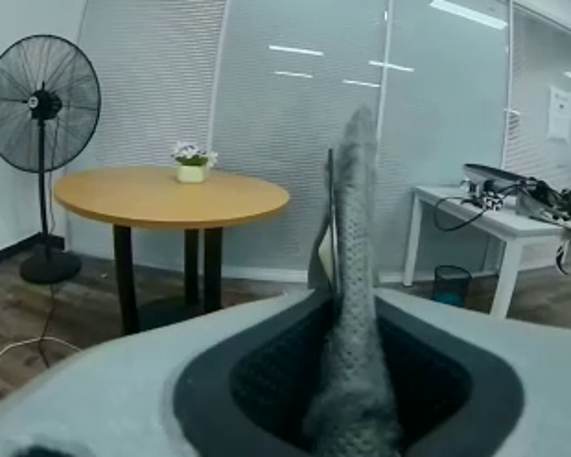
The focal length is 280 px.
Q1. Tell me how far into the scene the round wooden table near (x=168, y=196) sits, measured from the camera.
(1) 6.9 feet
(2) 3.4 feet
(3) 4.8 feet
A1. 2

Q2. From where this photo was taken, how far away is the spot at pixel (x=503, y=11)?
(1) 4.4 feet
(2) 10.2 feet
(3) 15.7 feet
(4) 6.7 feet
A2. 1

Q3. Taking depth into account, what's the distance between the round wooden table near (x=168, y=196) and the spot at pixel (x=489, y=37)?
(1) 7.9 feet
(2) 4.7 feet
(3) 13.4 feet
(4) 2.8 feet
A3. 1

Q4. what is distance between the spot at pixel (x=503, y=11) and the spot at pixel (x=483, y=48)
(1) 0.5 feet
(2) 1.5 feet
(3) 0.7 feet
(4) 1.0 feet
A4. 2

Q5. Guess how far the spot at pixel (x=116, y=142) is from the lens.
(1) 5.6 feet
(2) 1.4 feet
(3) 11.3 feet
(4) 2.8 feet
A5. 1

